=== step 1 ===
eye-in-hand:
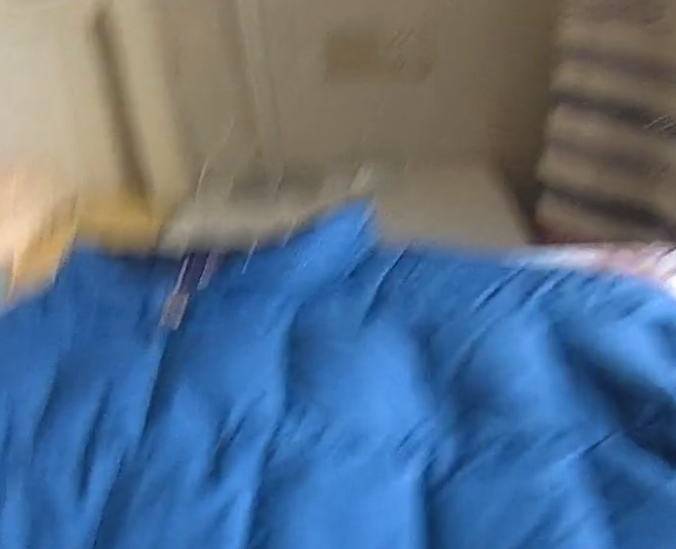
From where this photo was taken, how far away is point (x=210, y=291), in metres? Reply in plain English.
I'd say 0.315 meters.
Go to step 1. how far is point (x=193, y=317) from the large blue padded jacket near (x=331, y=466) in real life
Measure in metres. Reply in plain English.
My estimate is 0.127 meters.
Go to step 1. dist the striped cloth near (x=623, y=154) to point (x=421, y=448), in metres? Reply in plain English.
That's roughly 0.614 meters.
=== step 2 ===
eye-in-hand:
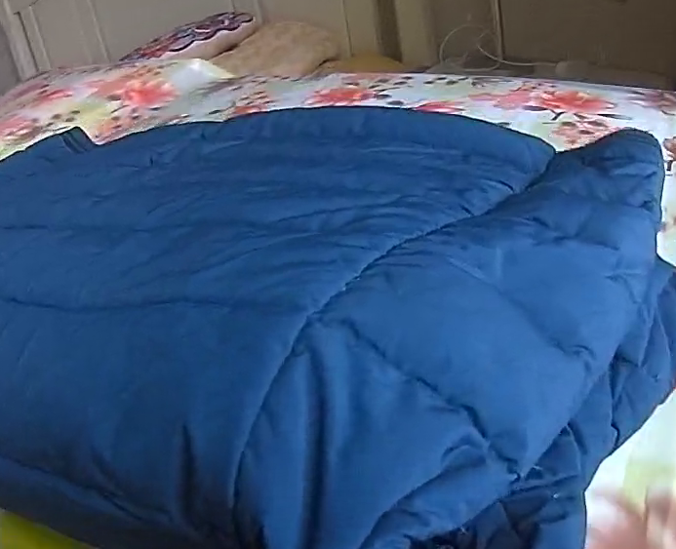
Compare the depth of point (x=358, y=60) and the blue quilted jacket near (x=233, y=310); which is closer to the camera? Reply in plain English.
The nearer one is the blue quilted jacket near (x=233, y=310).
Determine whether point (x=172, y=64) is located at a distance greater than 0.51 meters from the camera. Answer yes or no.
yes
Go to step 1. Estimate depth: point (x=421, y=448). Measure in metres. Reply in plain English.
0.198 meters or so.
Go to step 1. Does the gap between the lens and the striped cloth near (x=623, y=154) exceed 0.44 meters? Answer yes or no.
yes
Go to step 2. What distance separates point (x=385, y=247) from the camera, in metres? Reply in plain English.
It's roughly 0.170 meters from the lens.
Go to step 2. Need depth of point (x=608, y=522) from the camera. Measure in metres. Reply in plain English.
The camera is 0.185 meters from point (x=608, y=522).
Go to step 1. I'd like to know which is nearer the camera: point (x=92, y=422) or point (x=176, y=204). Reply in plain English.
Point (x=92, y=422).
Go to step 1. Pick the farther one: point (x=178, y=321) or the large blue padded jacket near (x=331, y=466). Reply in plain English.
Point (x=178, y=321) is further away.
